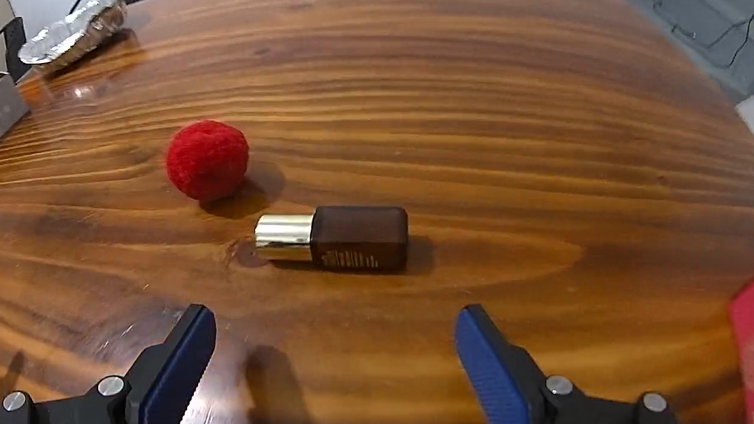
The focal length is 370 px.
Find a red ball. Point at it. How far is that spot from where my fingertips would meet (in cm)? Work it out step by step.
Where the fingertips would meet: pixel (336, 313), depth ≈ 12.9 cm
Red ball: pixel (207, 159), depth ≈ 15.9 cm
Ahead = object depth − fingertip depth = 15.9 − 12.9 = 3.0 cm
Right of the fingertips ≈ -5.8 cm
Down from the fingertips ≈ -6.0 cm
Straight-line distance = √(ahead² + right² + down²) = √(3.0² + (-5.8)² + (-6.0)²) = 8.9 cm
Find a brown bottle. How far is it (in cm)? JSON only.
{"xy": [341, 244], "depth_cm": 13.9}
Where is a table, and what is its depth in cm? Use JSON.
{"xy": [463, 100], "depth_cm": 21.8}
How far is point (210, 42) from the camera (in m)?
0.33
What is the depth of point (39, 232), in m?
0.19
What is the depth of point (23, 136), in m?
0.29
